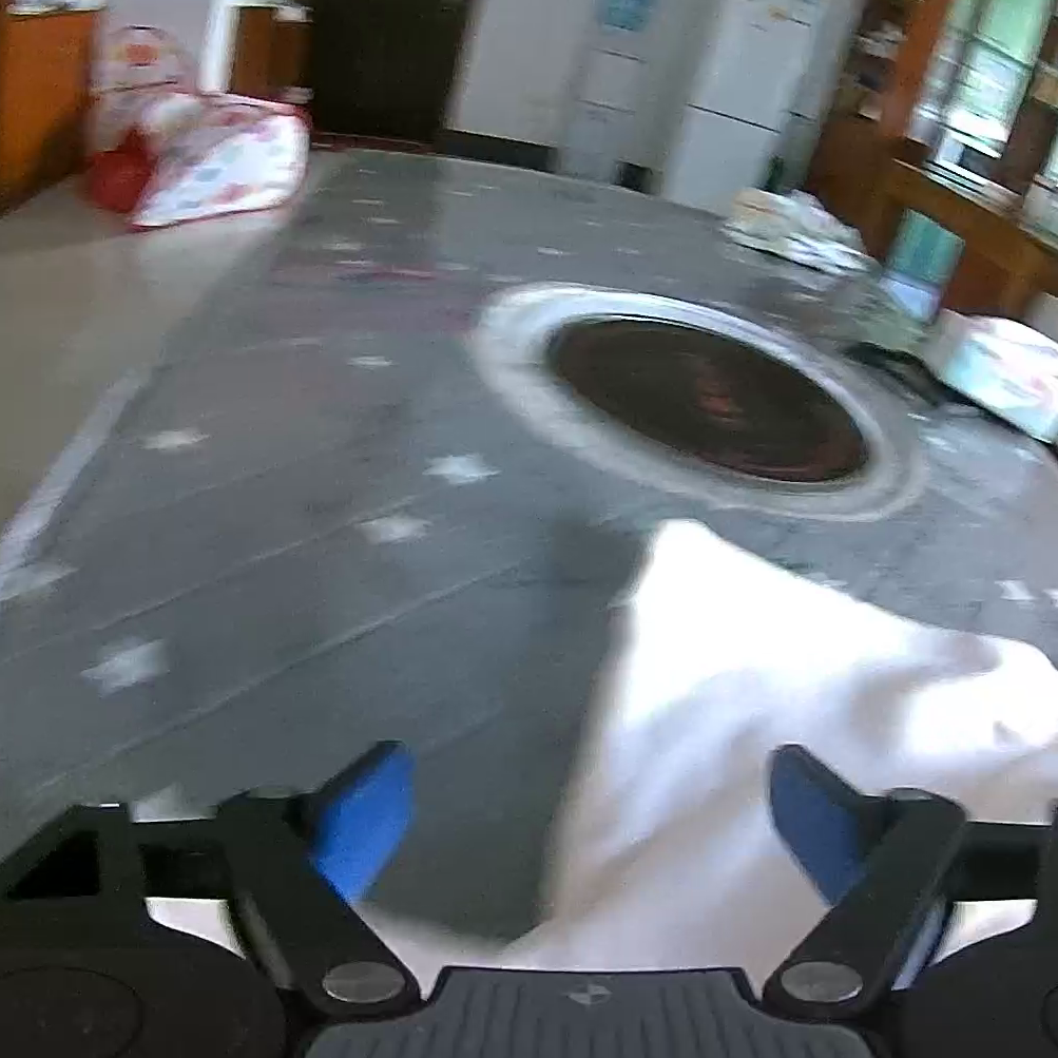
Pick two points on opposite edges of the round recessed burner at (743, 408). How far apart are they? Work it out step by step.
True span: about 23.1 cm
Edges: (553, 336), (870, 457)
Apparent span = sqrt((870 - 553)^2 + (457 - 336)^2) = 339 px
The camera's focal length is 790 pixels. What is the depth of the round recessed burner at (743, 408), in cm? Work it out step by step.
Depth = focal length * true span / apparent span = 790 * 23.1 / 339 = 53.8 cm
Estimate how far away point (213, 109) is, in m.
2.374
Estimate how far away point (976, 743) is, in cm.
29.5
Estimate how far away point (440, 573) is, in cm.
30.9
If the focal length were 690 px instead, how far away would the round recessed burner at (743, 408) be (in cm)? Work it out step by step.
Depth = focal length * true span / apparent span = 690 * 23.1 / 339 = 47.0 cm
